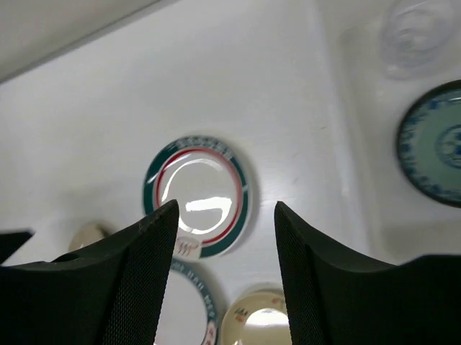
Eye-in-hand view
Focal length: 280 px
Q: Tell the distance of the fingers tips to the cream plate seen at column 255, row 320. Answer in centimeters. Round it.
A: Close to 34 centimetres.
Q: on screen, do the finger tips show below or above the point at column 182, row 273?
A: The finger tips appear above the point at column 182, row 273 in the frame.
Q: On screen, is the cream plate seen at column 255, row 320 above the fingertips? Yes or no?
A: No.
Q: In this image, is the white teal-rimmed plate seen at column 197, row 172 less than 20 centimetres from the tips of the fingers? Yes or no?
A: no
